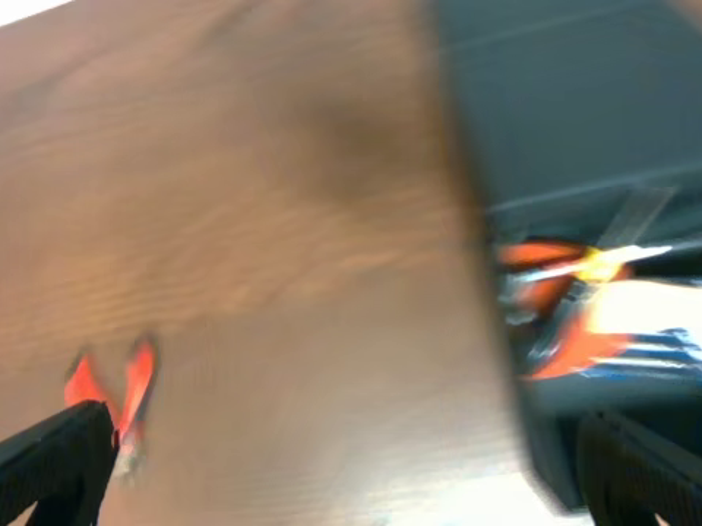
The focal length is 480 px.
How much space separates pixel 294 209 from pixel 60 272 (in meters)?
0.22

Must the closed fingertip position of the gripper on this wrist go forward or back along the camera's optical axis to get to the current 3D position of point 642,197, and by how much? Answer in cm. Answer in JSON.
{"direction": "forward", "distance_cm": 18.7}

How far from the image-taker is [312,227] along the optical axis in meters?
0.39

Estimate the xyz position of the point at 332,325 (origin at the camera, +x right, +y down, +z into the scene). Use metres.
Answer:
(-0.015, 0.050, 0.379)

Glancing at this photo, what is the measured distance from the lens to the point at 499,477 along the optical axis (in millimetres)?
346

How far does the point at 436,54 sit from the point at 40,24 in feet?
1.28

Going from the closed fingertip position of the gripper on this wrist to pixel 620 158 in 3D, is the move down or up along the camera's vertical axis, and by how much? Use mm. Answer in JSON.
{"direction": "up", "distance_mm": 97}

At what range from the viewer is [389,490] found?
355 mm

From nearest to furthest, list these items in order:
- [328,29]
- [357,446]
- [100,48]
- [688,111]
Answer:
[688,111] < [357,446] < [328,29] < [100,48]

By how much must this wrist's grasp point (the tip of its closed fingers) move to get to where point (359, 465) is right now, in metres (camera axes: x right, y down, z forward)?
(0.007, 0.121, 0.266)

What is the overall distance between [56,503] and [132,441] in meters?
0.35

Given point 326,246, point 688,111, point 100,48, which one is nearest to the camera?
point 688,111

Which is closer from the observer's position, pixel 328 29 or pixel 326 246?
pixel 326 246

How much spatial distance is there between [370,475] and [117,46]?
44.6cm

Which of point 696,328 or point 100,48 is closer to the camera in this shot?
point 696,328

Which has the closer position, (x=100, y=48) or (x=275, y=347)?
(x=275, y=347)

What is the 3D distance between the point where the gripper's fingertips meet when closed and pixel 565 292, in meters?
0.27

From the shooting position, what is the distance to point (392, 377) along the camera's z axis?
36.7 centimetres

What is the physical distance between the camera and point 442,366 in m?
0.36

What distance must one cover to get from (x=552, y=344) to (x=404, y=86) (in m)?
0.24

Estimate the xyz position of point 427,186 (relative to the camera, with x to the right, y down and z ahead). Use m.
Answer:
(0.062, -0.062, 0.384)

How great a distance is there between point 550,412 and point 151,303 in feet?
1.08

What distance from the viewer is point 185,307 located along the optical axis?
0.40m

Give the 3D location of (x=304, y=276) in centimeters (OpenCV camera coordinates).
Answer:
(-3.8, 1.1, 38.8)

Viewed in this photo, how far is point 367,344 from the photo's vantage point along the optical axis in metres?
0.37

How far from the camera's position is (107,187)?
1.399 feet

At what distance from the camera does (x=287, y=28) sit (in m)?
0.42
